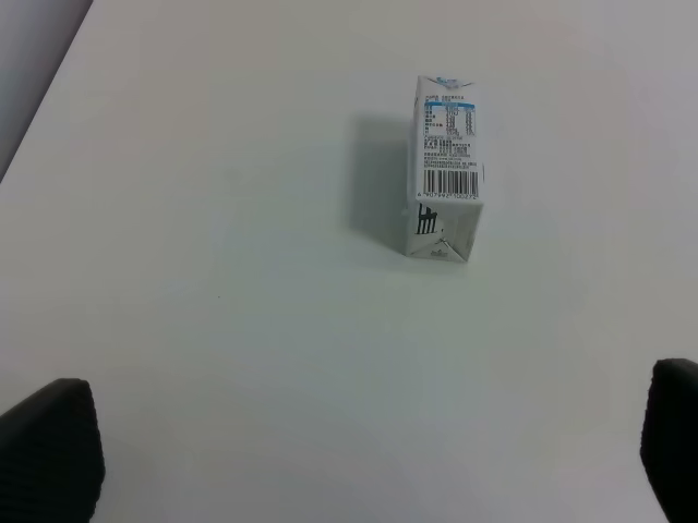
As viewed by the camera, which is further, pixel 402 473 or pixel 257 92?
pixel 257 92

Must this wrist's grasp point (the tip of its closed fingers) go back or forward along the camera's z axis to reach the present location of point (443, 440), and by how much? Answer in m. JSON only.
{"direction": "forward", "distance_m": 0.244}

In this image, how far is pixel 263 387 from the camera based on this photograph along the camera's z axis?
37.7 cm

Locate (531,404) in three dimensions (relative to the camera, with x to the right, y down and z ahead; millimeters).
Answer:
(101, 80, 376)

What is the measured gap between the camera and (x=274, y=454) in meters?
0.357

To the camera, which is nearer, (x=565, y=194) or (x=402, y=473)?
(x=402, y=473)

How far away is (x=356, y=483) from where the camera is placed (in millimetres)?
350

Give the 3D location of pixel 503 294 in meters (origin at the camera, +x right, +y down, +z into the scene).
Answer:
(0.094, 0.020, 0.414)

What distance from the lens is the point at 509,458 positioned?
360 mm

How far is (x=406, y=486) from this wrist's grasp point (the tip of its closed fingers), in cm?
24.8

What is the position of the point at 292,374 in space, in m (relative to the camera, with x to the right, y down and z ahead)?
(-0.034, 0.064, 0.382)

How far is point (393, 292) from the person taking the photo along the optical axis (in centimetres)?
41.3

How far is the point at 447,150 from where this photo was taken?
1.287 ft

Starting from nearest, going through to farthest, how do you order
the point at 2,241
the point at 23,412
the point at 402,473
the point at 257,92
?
the point at 23,412 → the point at 402,473 → the point at 2,241 → the point at 257,92

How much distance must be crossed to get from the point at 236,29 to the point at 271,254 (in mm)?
220

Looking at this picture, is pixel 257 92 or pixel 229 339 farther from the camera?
pixel 257 92

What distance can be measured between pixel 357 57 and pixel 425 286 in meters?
0.214

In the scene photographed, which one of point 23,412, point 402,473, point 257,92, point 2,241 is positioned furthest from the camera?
point 257,92

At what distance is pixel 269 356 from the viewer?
0.387 m

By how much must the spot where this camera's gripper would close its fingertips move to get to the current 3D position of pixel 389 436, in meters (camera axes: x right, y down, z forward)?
(0.017, 0.067, 0.244)

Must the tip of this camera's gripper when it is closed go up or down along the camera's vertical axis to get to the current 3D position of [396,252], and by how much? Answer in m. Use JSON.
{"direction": "up", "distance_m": 0.035}

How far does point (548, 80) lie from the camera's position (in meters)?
0.519

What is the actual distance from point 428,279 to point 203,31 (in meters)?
0.285

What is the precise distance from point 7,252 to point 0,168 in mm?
114

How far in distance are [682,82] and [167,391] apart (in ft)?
1.451

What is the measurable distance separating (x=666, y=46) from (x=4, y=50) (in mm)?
514

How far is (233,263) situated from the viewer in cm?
42.1
